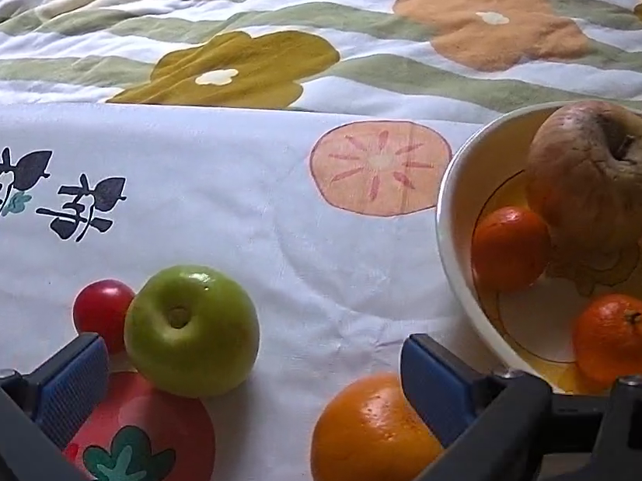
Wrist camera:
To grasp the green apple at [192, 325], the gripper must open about 5.1 cm.
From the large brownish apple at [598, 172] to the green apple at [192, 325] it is 17.2 cm.
